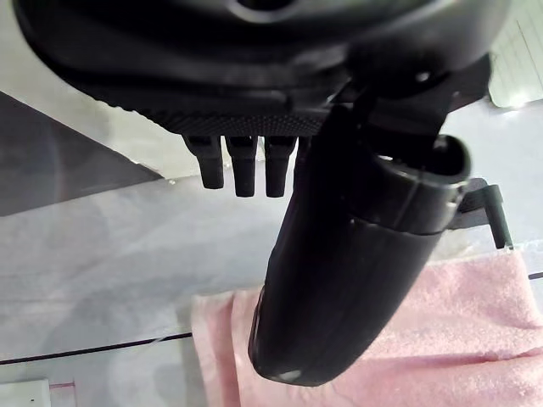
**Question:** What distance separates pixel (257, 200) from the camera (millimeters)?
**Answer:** I'd estimate 343 mm.

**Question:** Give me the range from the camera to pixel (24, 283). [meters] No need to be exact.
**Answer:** 0.37 m from the camera.

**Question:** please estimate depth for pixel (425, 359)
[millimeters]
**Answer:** 247 mm or so.

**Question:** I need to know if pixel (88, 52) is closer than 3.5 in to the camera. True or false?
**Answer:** true

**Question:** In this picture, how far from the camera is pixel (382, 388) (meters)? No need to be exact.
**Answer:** It's about 0.25 m away.

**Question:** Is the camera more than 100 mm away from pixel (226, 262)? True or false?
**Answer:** true

